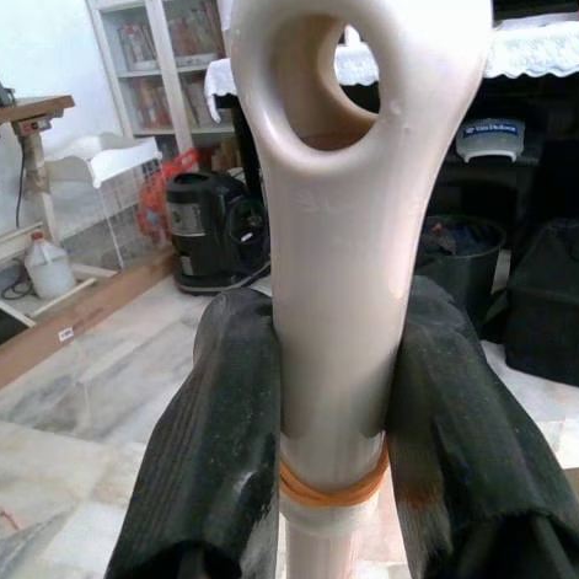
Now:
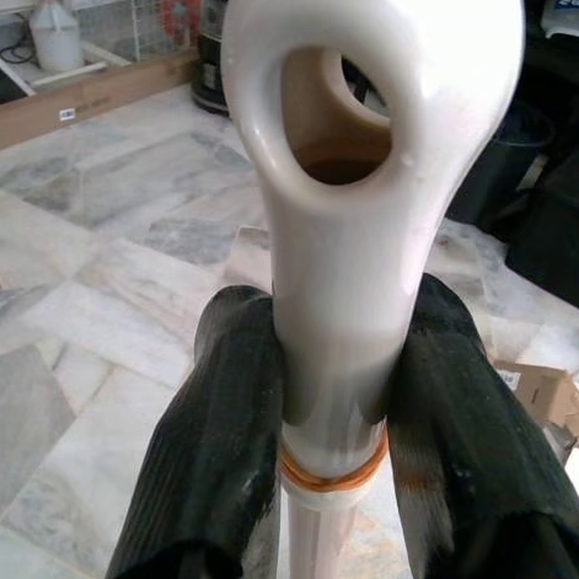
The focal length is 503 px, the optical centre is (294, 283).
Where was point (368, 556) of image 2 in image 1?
out of view
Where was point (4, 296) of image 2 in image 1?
[22, 538]
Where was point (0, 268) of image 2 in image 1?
[16, 507]
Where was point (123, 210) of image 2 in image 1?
[128, 413]
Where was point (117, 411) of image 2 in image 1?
out of view
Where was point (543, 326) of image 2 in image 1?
[566, 420]
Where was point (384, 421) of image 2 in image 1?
on the gripper
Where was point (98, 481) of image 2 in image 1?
out of view
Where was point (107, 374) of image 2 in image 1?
out of view
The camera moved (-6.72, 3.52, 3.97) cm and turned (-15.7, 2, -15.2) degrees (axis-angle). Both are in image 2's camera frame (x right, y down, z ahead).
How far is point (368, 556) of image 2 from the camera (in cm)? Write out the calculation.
In image 1: out of view, so can't triangulate
Depth ≈ 73.6 cm
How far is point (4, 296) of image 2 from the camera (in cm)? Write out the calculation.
In image 1: (22, 538)
Lens distortion: small
Corrected for the turn = (22, 538) rotated by (15.7, -2, 15.2) degrees = (-17, 312)
Shift in x = -17 − 4 = -21 px
Pixels from centre = -17 − 294 = -311 px
Depth = (focal length × move right − pixels from centre × move ahead) ÷ shift = (503 × (-6.72) − (-311) × 3.97) ÷ (-21) = (-3380.16 − (-1234.67)) ÷ (-21) = -2145.49 ÷ (-21) = 102.2 cm
